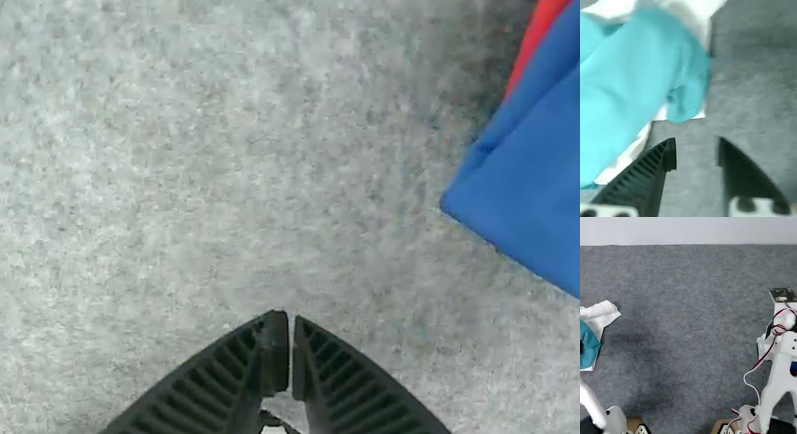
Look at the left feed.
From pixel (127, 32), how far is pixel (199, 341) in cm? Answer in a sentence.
The distance from pixel (127, 32) to pixel (199, 341) is 13.3 cm.
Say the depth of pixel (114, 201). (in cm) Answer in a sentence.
In this image, the depth of pixel (114, 201) is roughly 22.7 cm.
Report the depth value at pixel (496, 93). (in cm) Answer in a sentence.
From where the picture was taken, pixel (496, 93) is about 20.3 cm away.
